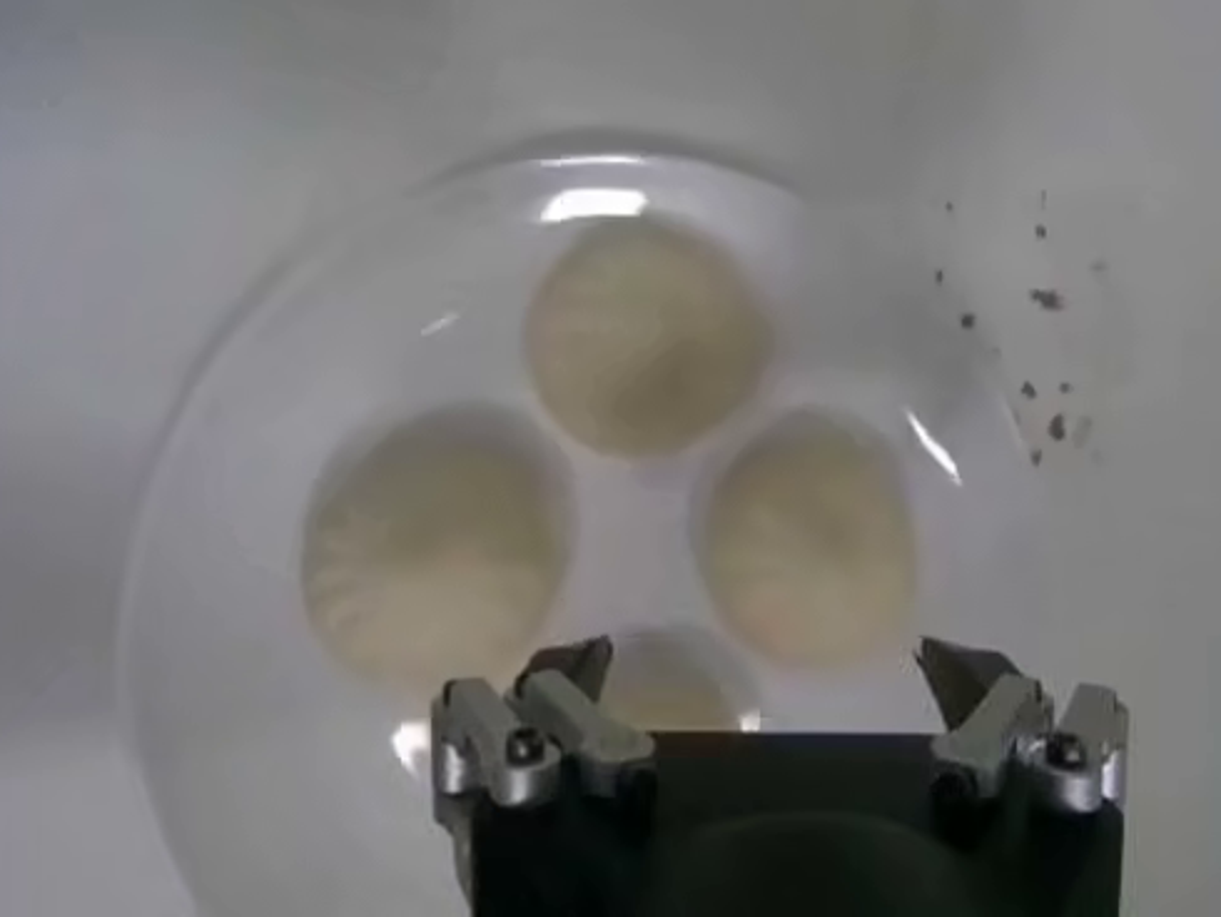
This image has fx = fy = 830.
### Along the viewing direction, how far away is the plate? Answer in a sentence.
In camera coordinates, the plate has a depth of 26.8 cm.

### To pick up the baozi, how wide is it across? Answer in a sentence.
In reality, the baozi is 8.8 cm wide.

